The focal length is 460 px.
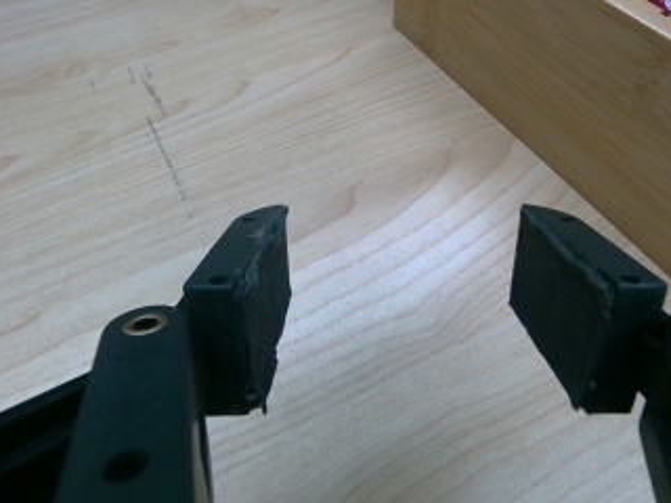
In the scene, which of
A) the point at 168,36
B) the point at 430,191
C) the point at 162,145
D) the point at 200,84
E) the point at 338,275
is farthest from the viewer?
the point at 168,36

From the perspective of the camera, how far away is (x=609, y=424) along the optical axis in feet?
0.46

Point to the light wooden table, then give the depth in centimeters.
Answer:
(137,126), 23.3 centimeters

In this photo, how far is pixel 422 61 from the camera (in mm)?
255

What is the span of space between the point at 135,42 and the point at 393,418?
259 mm

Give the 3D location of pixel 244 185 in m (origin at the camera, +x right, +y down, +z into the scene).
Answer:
(-0.040, -0.029, 0.207)

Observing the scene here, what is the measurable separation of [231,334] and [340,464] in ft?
0.28

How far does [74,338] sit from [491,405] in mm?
147

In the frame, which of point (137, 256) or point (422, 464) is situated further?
point (137, 256)

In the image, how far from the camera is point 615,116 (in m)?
0.16

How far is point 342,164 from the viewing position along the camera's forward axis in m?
0.21

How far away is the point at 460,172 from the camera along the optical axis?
20.5cm

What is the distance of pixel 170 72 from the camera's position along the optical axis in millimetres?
258

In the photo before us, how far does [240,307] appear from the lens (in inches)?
2.99

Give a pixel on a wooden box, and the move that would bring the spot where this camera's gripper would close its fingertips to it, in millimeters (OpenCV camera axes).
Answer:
(607, 116), offset (85, -54, 55)

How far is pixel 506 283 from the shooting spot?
172 mm

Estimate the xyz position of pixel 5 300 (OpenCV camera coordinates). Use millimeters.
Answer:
(-123, 19, 180)

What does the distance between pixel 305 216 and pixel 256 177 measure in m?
0.03
